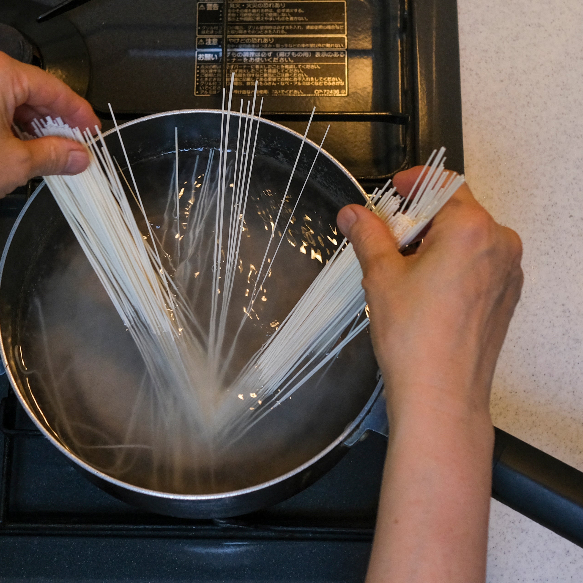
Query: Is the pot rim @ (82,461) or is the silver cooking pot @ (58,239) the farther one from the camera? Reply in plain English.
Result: Measured from the camera, the farther of the pot rim @ (82,461) and the silver cooking pot @ (58,239) is the silver cooking pot.
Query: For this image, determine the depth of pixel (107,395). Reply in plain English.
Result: The camera is separated from pixel (107,395) by 45.9 cm.
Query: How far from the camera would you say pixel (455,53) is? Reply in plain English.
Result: Along the camera's viewing axis, pixel (455,53) is 51.1 cm out.
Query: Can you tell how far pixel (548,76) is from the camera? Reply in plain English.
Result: Pixel (548,76) has a depth from the camera of 52.1 cm.
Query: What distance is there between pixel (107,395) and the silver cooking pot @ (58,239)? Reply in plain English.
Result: The segment joining pixel (107,395) and the silver cooking pot @ (58,239) has a length of 11.1 cm.
